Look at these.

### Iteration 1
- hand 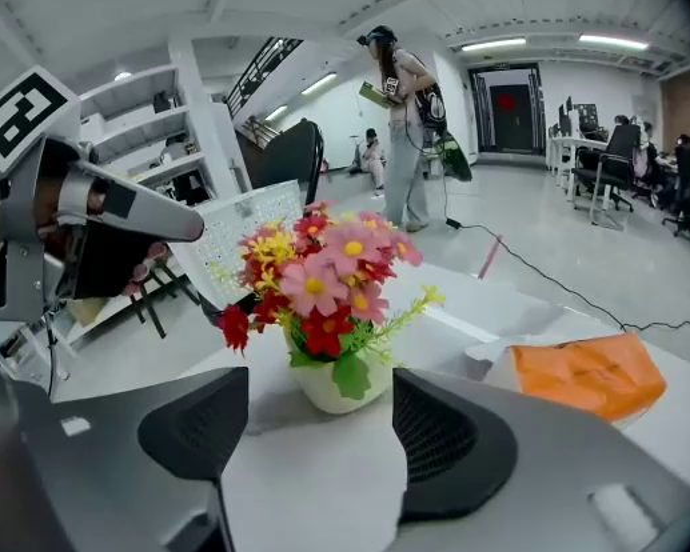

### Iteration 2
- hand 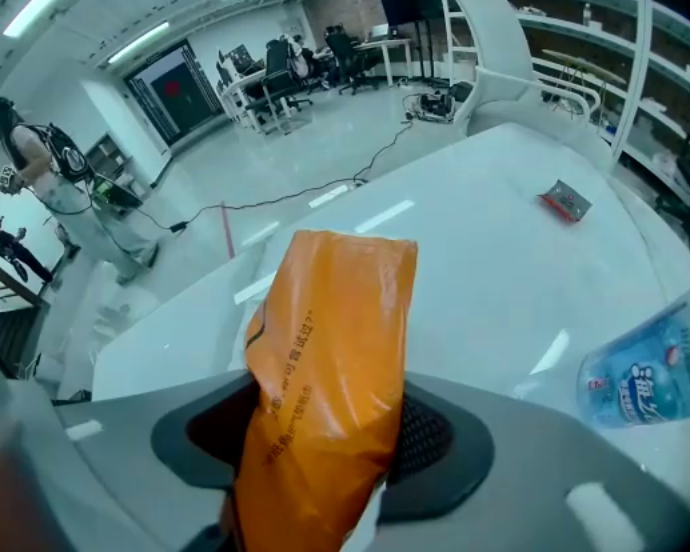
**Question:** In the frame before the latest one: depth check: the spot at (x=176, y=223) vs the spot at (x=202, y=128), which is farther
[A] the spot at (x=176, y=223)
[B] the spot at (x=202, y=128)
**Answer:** B

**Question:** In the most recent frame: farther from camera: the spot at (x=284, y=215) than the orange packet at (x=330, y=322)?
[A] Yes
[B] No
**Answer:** A

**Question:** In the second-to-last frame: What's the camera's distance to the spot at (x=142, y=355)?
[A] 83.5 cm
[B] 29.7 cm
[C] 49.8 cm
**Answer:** A

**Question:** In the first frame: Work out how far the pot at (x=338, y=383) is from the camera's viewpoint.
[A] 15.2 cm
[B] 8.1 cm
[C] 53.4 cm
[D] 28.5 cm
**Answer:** A

